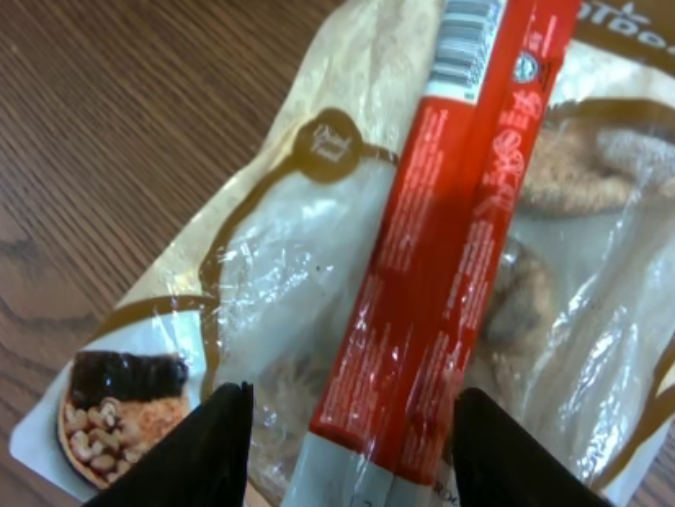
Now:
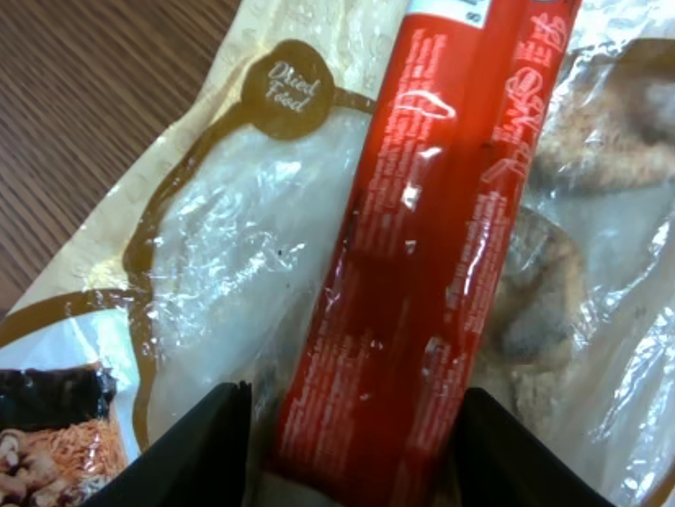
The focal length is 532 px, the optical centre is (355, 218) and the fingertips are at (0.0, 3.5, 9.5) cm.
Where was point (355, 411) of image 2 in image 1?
[377, 386]
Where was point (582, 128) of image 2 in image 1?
[551, 167]
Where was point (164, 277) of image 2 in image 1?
[229, 286]
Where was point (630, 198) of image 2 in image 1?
[588, 220]
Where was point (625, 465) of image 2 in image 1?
[590, 438]
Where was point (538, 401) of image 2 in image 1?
[514, 377]
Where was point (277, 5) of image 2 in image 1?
[320, 83]
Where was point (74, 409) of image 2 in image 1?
[156, 388]
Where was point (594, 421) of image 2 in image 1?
[563, 399]
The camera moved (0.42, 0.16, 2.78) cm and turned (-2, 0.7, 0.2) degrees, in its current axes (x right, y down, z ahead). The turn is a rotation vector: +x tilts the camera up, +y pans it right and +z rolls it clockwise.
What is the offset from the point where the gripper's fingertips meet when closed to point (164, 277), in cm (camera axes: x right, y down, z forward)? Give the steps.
Same point in image 1: (229, 286)
Lens distortion: small
Without the rotation = (229, 286) rotated by (2, -0.7, -0.2) degrees = (223, 268)
Shift in x = 223 - 164 = 59 px
Pixels from centre = 223 - 355 = -132 px
Depth = (focal length · move right - pixels from centre · move ahead) / shift = (532 · 0.42 - (-132) · 2.78) / 59 = (223.44 - (-366.96)) / 59 = 590.4 / 59 = 10.0 cm
Right of the camera = (x - centre x) · depth / focal length = (164 - 355) · 10.0 / 532 = -3.6 cm
Down from the camera = (y - centre y) · depth / focal length = (277 - 218) · 10.0 / 532 = 1.1 cm
From the fingertips = (right, down, depth) - fingertips = (-3.6, 1.1, 10.0) - (0.0, 3.5, 9.5) = (-3.6, -2.4, 0.5) cm
Between the fingers? no
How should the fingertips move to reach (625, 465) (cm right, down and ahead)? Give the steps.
Same point in image 1: (590, 438)
Lens distortion: small
Without the rotation = (590, 438) rotated by (2, -0.7, -0.2) degrees = (580, 415)
Shift in y = 415 - 465 = -50 px
Pixels from centre = 415 - 218 = 197 px
Depth = (focal length · move down - pixels from centre · move ahead) / shift = (532 · 0.16 - 197 · 2.78) / (-50) = (85.12 - 547.66) / (-50) = -462.54 / (-50) = 9.3 cm
Right of the camera = (x - centre x) · depth / focal length = (625 - 355) · 9.3 / 532 = 4.7 cm
Down from the camera = (y - centre y) · depth / focal length = (465 - 218) · 9.3 / 532 = 4.3 cm
From the fingertips = (right, down, depth) - fingertips = (4.7, 4.3, 9.3) - (0.0, 3.5, 9.5) = (4.7, 0.8, -0.2) cm
Between the fingers? maybe
